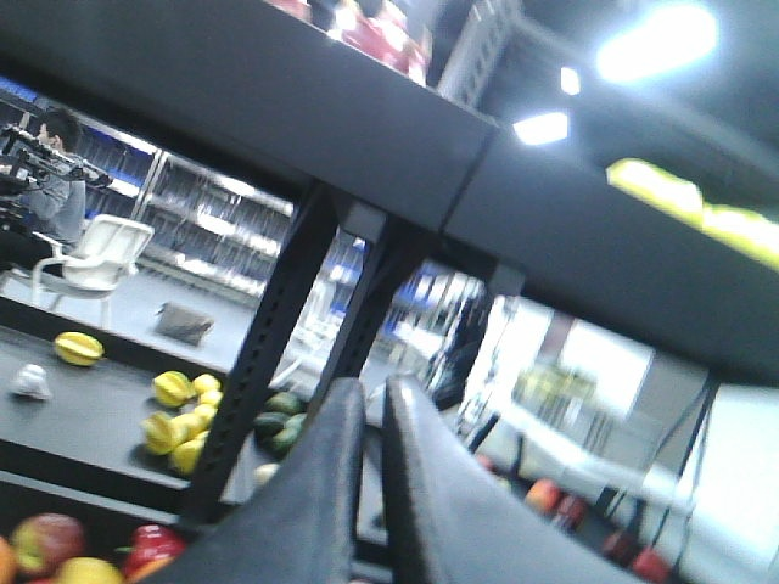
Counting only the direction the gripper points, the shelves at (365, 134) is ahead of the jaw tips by 39 cm.
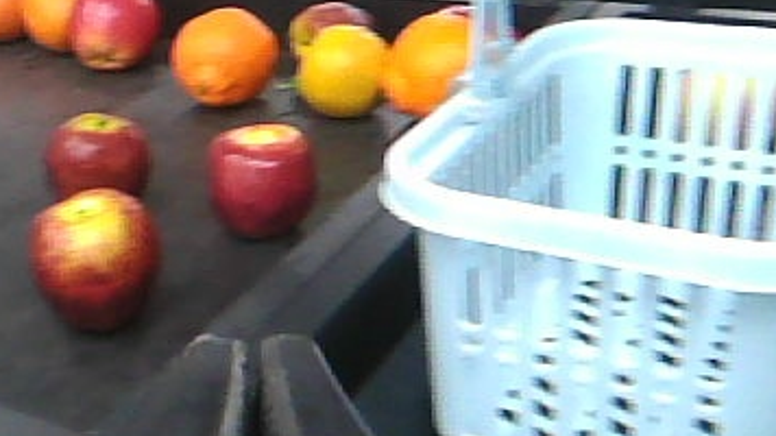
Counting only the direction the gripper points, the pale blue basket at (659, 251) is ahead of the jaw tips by 26 cm.
